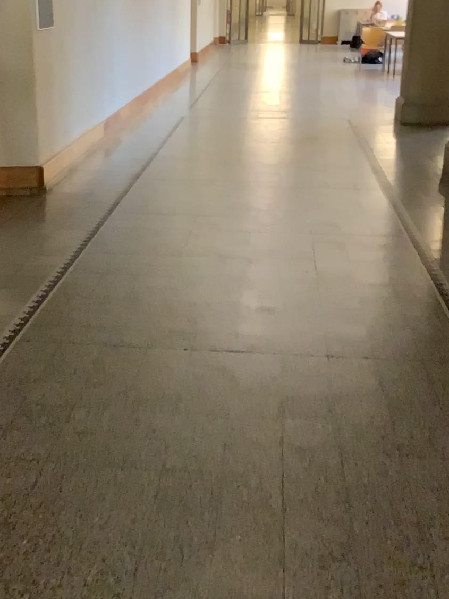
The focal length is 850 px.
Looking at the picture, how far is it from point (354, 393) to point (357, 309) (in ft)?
2.91

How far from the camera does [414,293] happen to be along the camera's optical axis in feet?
14.6

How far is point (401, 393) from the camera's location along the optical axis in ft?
11.3

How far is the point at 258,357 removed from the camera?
12.2 ft

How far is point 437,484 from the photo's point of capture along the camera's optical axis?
2.82 metres

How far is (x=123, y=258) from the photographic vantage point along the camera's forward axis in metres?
4.93

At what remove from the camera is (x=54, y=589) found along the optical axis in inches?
89.9

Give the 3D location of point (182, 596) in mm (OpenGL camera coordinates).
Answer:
(-111, -779, -2280)

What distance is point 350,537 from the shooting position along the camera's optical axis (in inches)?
100

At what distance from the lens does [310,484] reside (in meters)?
2.80

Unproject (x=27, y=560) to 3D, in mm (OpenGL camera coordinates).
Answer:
(-550, -728, -2386)

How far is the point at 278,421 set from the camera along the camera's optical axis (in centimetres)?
320

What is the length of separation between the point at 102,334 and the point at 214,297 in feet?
2.29

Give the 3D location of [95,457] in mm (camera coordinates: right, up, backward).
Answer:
(-442, -538, -2918)
